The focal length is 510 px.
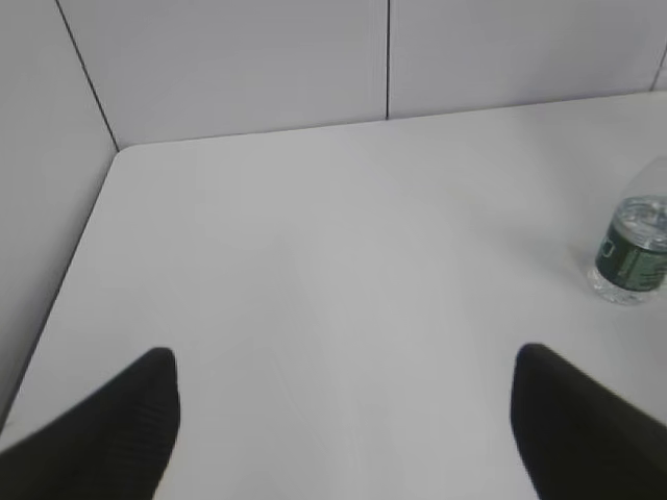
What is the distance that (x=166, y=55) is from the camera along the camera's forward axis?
666 mm

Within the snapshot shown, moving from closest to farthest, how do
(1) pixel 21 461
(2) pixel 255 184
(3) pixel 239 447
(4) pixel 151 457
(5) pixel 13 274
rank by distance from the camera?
1. (1) pixel 21 461
2. (4) pixel 151 457
3. (3) pixel 239 447
4. (5) pixel 13 274
5. (2) pixel 255 184

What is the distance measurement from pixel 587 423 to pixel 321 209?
537 millimetres

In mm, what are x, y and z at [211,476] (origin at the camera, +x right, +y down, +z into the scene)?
(-91, 182, 385)

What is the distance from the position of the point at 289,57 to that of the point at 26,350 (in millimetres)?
456

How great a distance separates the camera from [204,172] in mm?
692

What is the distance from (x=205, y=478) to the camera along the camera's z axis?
38.5 centimetres

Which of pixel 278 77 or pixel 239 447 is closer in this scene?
pixel 239 447

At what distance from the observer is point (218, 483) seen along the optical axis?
1.249 ft

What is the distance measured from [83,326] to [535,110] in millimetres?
647

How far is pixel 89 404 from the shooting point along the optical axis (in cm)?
8.6

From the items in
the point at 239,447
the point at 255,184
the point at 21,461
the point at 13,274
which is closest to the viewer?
the point at 21,461

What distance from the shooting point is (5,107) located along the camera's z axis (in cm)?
50.9

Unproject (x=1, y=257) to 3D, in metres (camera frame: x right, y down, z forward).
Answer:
(-0.311, 0.023, 0.484)

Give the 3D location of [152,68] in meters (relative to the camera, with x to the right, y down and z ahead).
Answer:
(-0.237, -0.216, 0.677)

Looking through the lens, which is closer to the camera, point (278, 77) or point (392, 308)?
point (392, 308)

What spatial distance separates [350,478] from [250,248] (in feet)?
0.902

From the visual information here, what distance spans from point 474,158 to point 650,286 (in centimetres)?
27.6

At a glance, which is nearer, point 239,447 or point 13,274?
point 239,447

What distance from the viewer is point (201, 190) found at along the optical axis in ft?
2.173

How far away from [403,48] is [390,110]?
0.301 ft

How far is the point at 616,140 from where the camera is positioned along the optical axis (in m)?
0.682

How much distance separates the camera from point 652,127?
2.286 ft
